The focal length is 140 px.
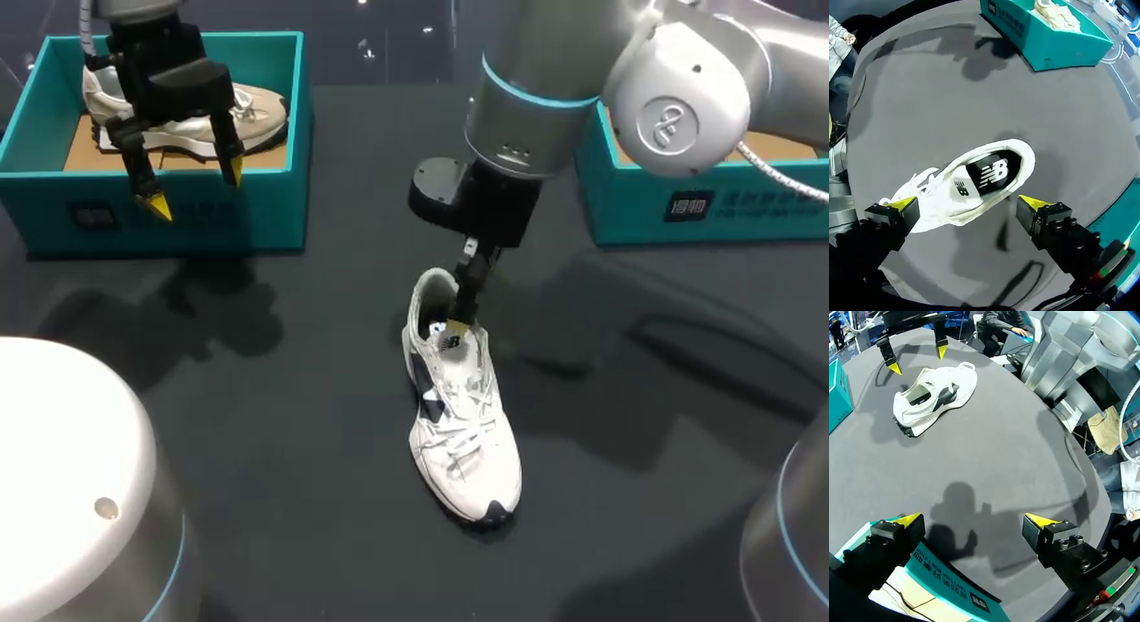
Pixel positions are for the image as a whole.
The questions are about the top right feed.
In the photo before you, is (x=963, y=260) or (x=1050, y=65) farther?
(x=1050, y=65)

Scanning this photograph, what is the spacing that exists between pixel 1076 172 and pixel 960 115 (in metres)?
0.289

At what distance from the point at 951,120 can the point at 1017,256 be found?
33.5 centimetres

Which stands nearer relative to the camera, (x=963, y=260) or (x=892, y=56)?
(x=963, y=260)

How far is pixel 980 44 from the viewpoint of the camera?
0.299m

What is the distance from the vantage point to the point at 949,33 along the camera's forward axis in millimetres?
311

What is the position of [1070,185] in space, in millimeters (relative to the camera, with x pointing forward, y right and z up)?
(257, 191, -67)

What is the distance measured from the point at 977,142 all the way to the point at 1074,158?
219mm

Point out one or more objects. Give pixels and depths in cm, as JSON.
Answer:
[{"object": "shoe", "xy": [965, 188], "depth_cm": 16.5}]

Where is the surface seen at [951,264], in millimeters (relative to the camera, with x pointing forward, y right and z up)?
(241, -68, -256)

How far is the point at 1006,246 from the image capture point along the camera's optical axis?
0.245 m

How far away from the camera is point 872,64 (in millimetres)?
311

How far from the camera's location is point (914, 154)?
0.270m

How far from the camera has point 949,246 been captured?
0.247 meters

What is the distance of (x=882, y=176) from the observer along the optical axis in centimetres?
26.6

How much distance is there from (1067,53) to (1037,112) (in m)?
0.185

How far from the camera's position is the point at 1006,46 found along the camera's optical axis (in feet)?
0.973

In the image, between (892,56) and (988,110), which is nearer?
(988,110)
